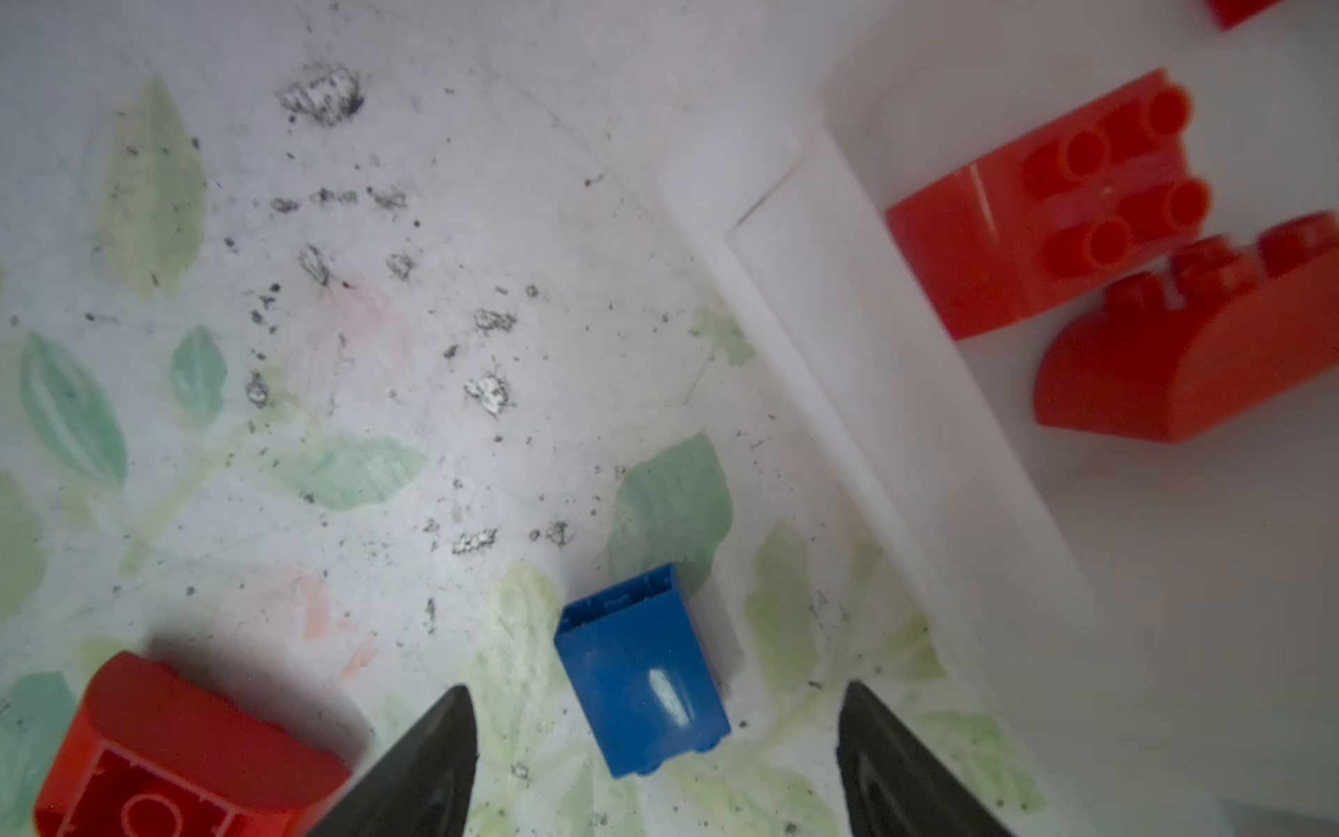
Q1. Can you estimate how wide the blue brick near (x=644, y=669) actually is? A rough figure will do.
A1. Approx. 33 mm.

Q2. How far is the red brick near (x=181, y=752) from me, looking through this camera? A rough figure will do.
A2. Approx. 113 mm.

